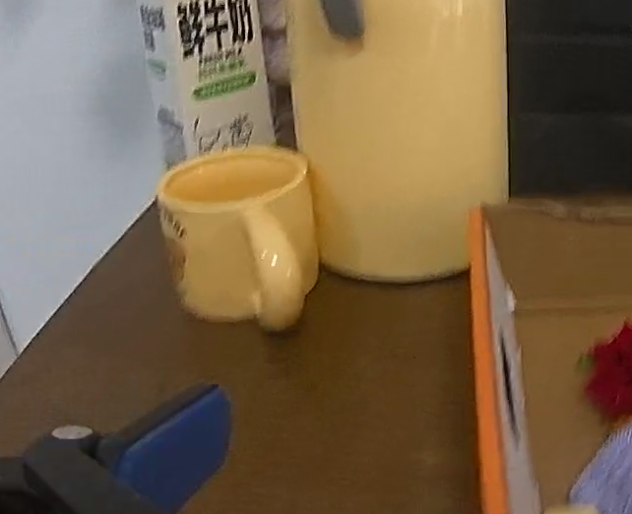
From where this photo was taken, how far away is the surface at (26, 169)?
A: 32 inches
B: 60 inches
=> A
Distance of the surface at (297, 311) from the lens?
A: 2 inches
B: 8 inches
C: 16 inches
D: 4 inches
=> C
Estimate the true distance between the surface at (87, 408) and the surface at (103, 164).
A: 9 inches
B: 73 inches
C: 36 inches
D: 18 inches
=> D
From the camera, how far is the surface at (103, 164)?
A: 21 inches
B: 31 inches
=> B
Say which is nearer to the lens: the surface at (261, 32) or the surface at (403, 409).
A: the surface at (261, 32)
B: the surface at (403, 409)
=> B
Given 20 inches, is the surface at (441, 437) nearer the camera than that?
A: Yes
B: No
=> A
